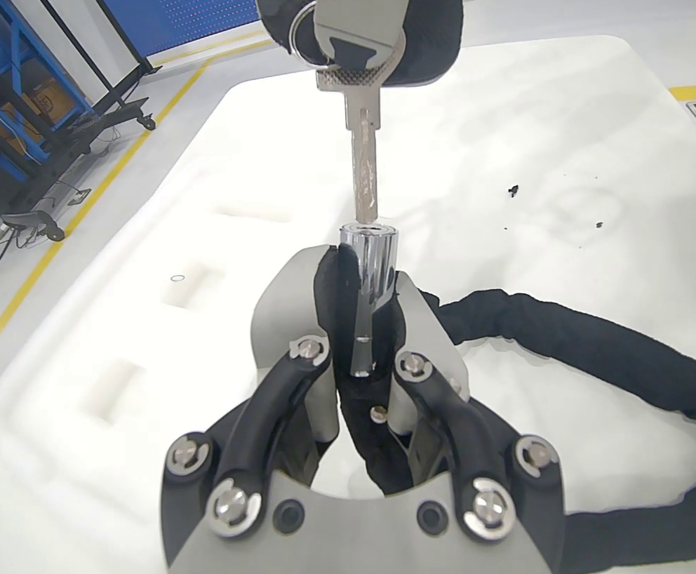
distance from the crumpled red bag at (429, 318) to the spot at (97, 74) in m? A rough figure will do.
I can't tell, because I don't see any crumpled red bag.

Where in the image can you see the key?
(365, 163)

